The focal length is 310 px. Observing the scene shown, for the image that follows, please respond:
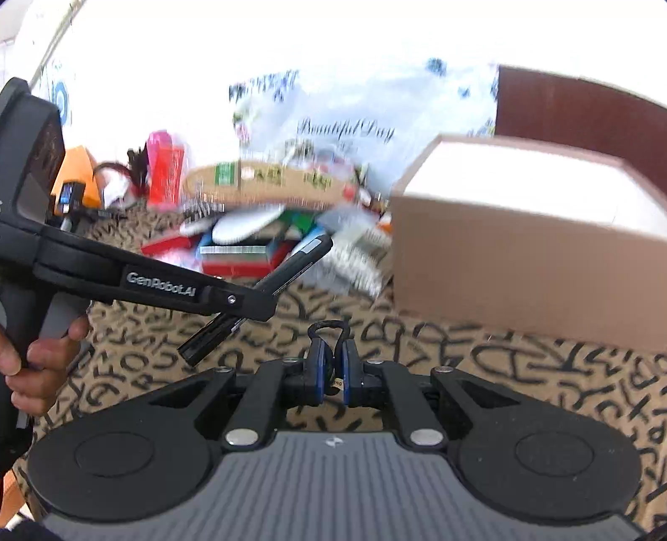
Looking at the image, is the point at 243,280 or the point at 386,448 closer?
the point at 386,448

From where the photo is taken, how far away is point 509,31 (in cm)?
30.8

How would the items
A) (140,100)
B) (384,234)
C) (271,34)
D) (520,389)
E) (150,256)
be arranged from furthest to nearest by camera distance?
(140,100) > (271,34) > (150,256) > (384,234) > (520,389)

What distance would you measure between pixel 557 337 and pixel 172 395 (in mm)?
289

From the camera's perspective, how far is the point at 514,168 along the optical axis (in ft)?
1.261

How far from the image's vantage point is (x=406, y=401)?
0.233 ft

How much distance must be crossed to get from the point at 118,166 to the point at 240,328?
692mm

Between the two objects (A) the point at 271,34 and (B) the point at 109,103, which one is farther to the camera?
(B) the point at 109,103

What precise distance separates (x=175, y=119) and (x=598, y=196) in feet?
2.843

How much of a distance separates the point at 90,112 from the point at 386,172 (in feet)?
3.411

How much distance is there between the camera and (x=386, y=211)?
44.4 centimetres

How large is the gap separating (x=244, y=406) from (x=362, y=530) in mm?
42

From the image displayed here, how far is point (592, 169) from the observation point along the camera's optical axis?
12.55 inches

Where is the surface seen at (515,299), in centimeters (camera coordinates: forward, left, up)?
(22.5, -14.9, -2.4)

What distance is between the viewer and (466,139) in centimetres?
39.7

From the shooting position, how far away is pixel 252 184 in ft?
1.141

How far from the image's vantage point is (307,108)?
0.480 meters

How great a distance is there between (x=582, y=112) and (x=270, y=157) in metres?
0.471

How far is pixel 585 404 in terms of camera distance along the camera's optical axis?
162 millimetres

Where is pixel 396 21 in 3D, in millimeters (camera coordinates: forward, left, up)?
(369, -98, 393)

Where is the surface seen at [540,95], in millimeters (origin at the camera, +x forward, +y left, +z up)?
(319, -292, 250)

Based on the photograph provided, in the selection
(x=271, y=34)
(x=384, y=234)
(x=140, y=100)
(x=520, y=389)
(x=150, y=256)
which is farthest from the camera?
(x=140, y=100)

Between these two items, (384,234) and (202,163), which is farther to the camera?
(202,163)
